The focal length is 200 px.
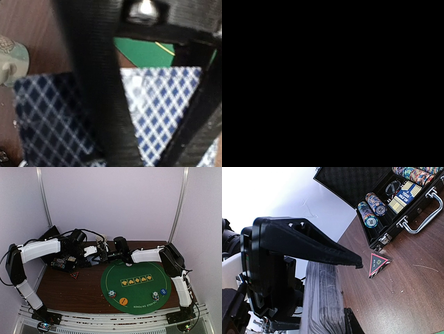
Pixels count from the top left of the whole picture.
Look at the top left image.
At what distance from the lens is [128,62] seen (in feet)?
0.795

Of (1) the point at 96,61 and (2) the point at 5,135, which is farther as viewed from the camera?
(2) the point at 5,135

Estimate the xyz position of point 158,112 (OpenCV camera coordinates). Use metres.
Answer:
(0.014, 0.009, 0.060)

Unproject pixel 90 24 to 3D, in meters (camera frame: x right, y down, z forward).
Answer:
(-0.004, -0.011, 0.038)

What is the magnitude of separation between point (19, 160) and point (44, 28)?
22.1 centimetres

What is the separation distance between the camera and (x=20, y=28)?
332 millimetres

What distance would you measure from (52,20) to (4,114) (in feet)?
0.602

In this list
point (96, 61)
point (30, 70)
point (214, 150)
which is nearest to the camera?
point (96, 61)

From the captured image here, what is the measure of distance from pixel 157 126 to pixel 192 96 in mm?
15

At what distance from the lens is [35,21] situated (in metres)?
0.317

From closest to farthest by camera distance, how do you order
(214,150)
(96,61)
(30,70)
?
1. (96,61)
2. (214,150)
3. (30,70)

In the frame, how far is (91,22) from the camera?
0.123 ft

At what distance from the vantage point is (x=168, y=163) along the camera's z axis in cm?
5.9

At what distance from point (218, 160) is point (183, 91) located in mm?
179

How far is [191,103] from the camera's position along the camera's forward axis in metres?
0.060

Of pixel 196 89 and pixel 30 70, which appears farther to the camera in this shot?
pixel 30 70

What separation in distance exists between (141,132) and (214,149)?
32mm

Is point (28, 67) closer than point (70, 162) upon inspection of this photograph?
No

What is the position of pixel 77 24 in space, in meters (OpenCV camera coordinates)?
(-0.007, -0.011, 0.037)

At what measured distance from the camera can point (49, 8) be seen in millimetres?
308

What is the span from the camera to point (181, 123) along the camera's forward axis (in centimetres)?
6.1

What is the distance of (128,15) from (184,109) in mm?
37

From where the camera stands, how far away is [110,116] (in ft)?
0.158
